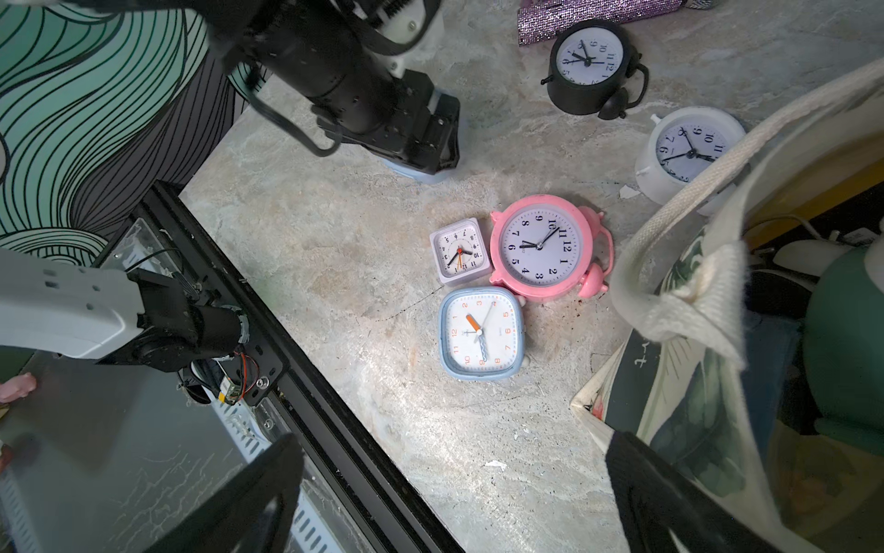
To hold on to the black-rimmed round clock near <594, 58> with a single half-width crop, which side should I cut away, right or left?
Left.
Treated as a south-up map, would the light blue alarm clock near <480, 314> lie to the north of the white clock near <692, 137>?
Yes.
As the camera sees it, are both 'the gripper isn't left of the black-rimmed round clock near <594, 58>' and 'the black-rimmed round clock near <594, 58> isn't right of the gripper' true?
No.
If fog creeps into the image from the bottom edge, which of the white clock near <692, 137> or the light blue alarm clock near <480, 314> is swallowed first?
The light blue alarm clock.
